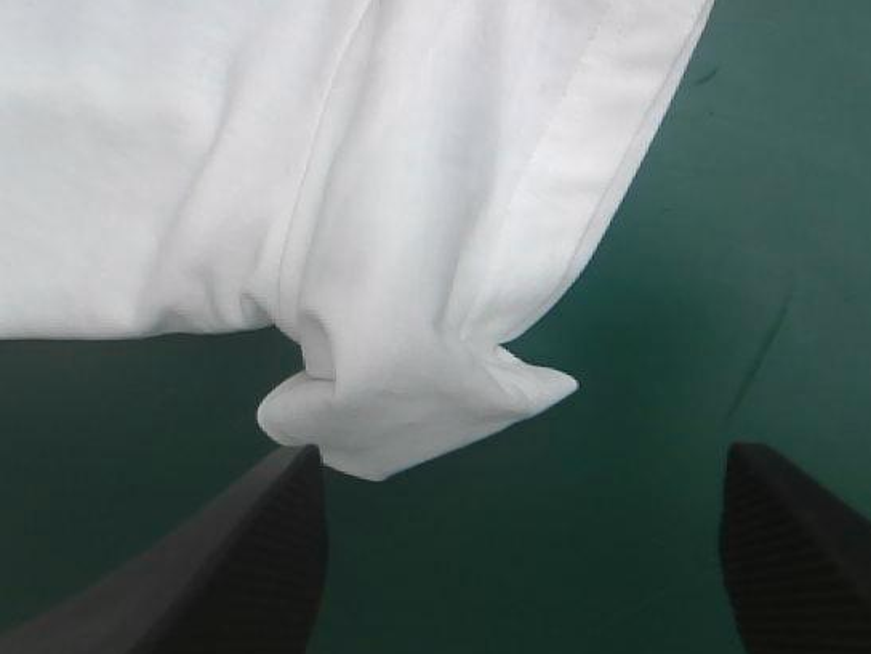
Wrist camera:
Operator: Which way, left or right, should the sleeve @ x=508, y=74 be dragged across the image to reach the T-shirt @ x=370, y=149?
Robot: left
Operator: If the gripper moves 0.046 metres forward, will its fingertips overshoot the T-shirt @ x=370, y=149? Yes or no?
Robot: No
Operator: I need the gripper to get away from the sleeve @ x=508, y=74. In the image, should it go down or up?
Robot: down
